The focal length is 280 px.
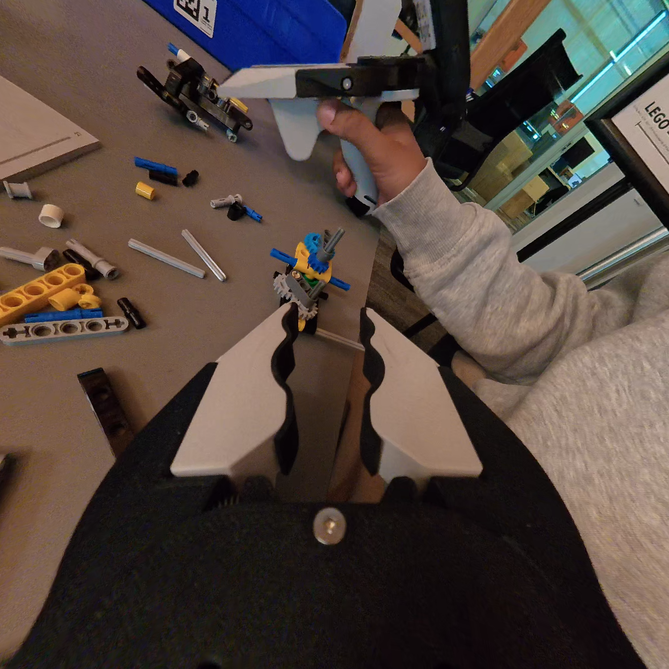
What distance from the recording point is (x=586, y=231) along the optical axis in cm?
226.2

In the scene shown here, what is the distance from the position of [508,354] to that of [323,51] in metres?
0.361

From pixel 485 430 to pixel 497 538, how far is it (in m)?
0.028

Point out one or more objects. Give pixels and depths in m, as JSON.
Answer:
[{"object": "yellow beam", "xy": [39, 289], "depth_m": 0.117}, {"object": "grey beam", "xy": [61, 327], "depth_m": 0.116}]

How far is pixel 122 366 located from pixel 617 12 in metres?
6.463

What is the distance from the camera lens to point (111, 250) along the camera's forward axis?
0.480 ft

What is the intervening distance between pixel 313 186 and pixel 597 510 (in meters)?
0.321

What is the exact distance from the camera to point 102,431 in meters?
0.109

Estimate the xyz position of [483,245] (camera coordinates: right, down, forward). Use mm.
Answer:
(143, -86, 270)

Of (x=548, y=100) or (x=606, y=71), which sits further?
(x=606, y=71)

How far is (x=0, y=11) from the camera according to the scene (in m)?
0.182

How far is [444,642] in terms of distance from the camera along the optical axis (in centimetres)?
3.8

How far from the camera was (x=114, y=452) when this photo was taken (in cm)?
10.4

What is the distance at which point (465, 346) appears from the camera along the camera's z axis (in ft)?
1.051

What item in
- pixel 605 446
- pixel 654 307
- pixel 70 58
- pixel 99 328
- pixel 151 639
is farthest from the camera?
pixel 654 307

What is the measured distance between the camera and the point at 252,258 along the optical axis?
0.644 feet

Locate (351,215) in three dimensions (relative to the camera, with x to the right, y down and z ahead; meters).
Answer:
(0.019, -0.129, 0.304)

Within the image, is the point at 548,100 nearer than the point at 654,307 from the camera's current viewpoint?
No
